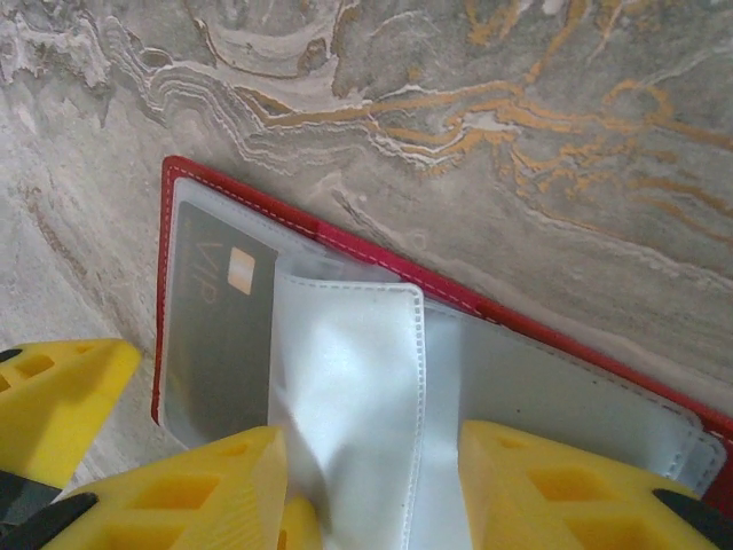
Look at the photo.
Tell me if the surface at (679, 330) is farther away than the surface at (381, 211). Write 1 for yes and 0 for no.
0

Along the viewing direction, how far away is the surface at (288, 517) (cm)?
approximately 11.6cm

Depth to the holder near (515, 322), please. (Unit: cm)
approximately 8.8cm

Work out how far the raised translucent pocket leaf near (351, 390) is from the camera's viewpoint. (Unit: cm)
approximately 10.0cm

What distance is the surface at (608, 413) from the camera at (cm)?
approximately 7.8cm

